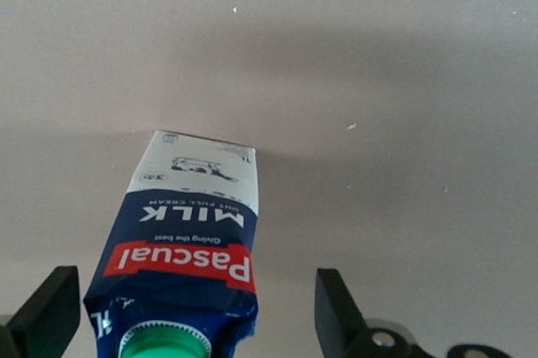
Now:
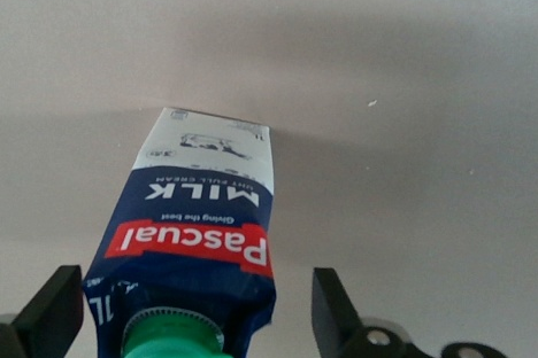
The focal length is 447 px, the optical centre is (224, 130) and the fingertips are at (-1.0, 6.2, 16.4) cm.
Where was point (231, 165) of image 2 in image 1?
[219, 188]
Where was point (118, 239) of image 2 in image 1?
[116, 258]
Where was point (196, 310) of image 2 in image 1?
[186, 323]
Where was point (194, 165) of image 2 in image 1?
[185, 188]
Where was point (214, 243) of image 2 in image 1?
[202, 262]
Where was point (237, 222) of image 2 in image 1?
[223, 242]
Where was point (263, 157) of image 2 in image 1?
[249, 179]
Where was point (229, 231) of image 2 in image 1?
[216, 250]
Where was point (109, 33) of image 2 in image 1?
[104, 61]
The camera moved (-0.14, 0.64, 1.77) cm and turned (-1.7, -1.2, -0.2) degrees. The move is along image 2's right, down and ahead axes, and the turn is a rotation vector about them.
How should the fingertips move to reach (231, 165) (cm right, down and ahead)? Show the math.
Match in image 1: (219, 188)
Lens distortion: small
With the camera's turn undone = (219, 188) rotated by (1.7, 1.2, 0.2) degrees = (228, 175)
Disparity in y = 175 - 165 = 10 px
Pixels from centre = 175 - 130 = 45 px
Depth = (focal length · move down - pixels from centre · move ahead) / disparity = (447 · 0.64 - 45 · 1.77) / 10 = (286.08 - 79.65) / 10 = 206.43 / 10 = 20.6 cm
Right of the camera = (x - centre x) · depth / focal length = (231 - 224) · 20.6 / 447 = 0.3 cm
Down from the camera = (y - centre y) · depth / focal length = (165 - 130) · 20.6 / 447 = 1.6 cm
Offset = (right, down, depth) - fingertips = (0.3, 1.6, 20.6) - (-1.0, 6.2, 16.4) = (1.3, -4.6, 4.2) cm
Between the fingers? no
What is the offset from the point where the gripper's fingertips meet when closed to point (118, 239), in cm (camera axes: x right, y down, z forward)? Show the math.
Match in image 1: (116, 258)
Lens distortion: small
With the camera's turn undone = (116, 258) rotated by (1.7, 1.2, 0.2) degrees = (126, 243)
Disparity in x = 126 - 118 = 8 px, too small to triangulate
Estimated depth ≈ 15.1 cm
Right of the camera = (x - centre x) · depth / focal length = (118 - 224) · 15.1 / 447 = -3.6 cm
Down from the camera = (y - centre y) · depth / focal length = (239 - 130) · 15.1 / 447 = 3.7 cm
Offset = (right, down, depth) - fingertips = (-3.6, 3.7, 15.1) - (-1.0, 6.2, 16.4) = (-2.6, -2.5, -1.3) cm
Between the fingers? no
